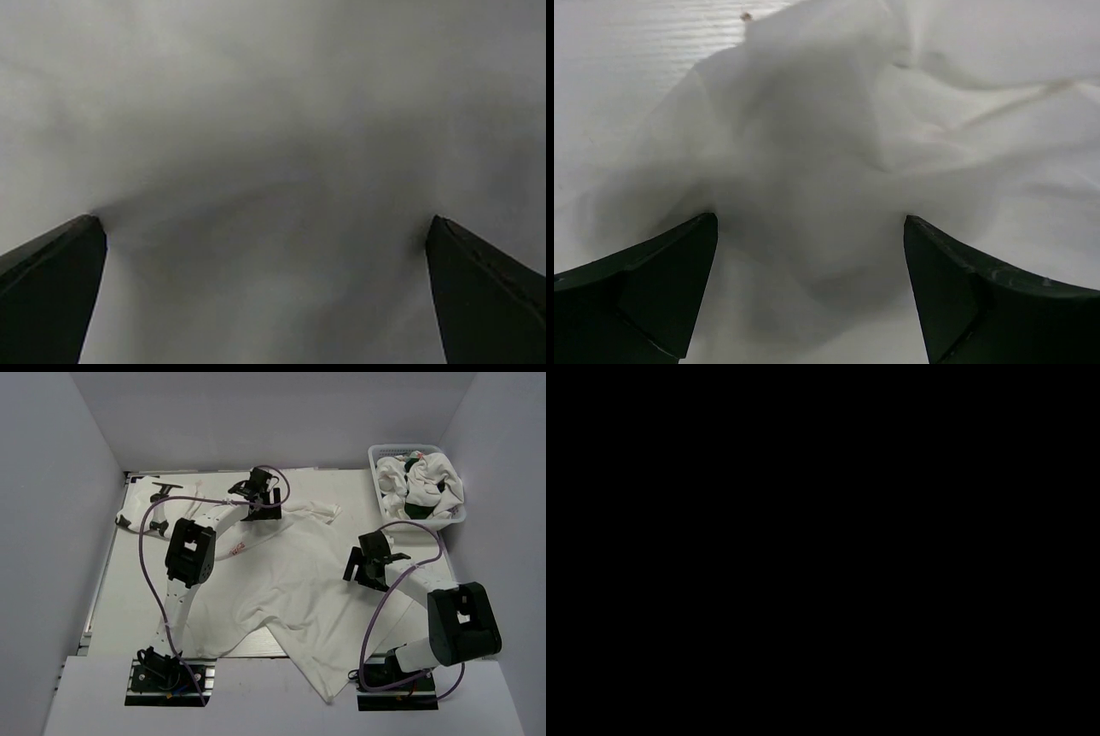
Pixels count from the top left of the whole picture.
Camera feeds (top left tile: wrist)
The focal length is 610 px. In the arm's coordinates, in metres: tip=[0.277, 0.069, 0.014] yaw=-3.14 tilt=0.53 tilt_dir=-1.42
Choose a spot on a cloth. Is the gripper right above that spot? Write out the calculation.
Cloth: pixel (259, 96)
Spot straight below the gripper: (266, 227)
Offset right in the picture ≈ -0.002 m
Offset up in the picture ≈ 0.034 m
Picture right, in the arm's axes = (cos(yaw), sin(yaw)) = (cos(-3.14), sin(-3.14)) = (-1.000, -0.002)
Picture up, in the arm's axes = (-sin(yaw), cos(yaw)) = (0.002, -1.000)
Move = offset right × picture right + offset up × picture up = -0.002 × (-1.000, -0.002) + 0.034 × (0.002, -1.000) = (0.002, -0.034) m
Target = tip + move = (0.277, 0.069) + (0.002, -0.034) = (0.279, 0.035) m
Length of the move = √(0.002² + (-0.034)²) = 0.034 m
Lined up (within 0.02 m)? 0.034 ≥ 0.02, so no
